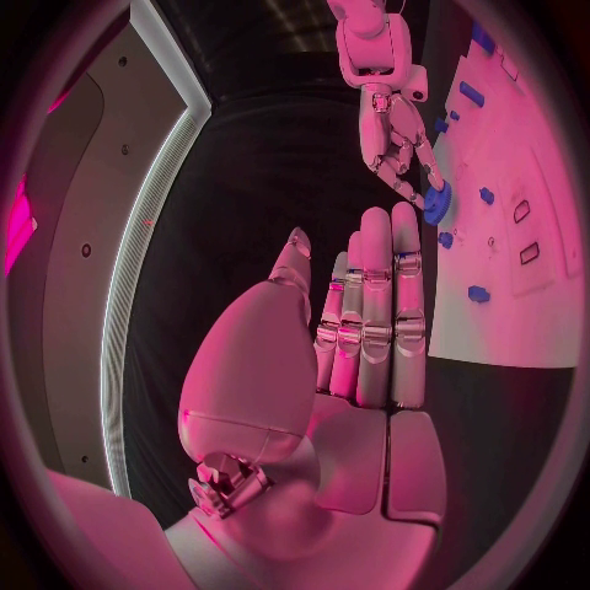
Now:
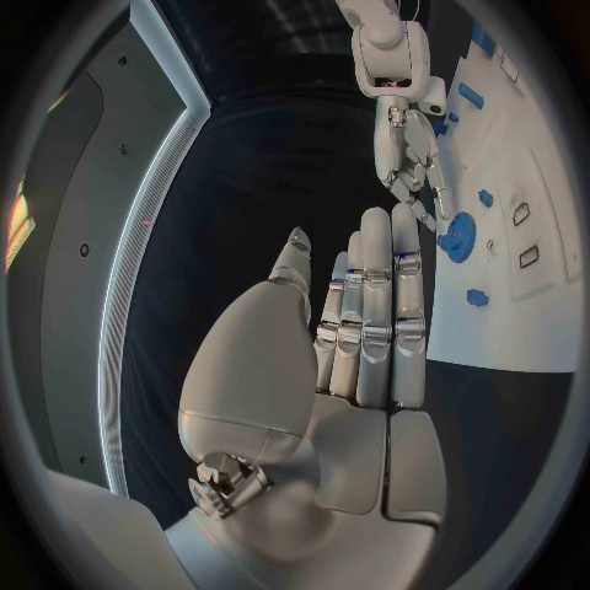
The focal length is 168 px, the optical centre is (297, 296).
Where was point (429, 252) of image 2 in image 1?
[430, 251]
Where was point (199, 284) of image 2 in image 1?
[200, 284]
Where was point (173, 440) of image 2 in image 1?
[175, 440]
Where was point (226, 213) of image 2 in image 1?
[227, 212]
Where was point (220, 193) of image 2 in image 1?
[221, 193]
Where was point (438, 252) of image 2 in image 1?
[439, 250]
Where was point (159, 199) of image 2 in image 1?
[160, 200]
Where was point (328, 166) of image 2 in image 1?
[329, 165]
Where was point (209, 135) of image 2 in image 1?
[209, 135]
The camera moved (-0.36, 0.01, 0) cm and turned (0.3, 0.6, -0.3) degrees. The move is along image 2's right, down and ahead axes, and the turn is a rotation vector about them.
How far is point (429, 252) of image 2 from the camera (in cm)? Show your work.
In image 1: (430, 251)
Lens distortion: too large to triangulate
Estimated depth ≈ 26.7 cm
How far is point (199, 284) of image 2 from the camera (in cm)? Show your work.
In image 1: (200, 284)
Lens distortion: too large to triangulate
Estimated depth ≈ 75.5 cm
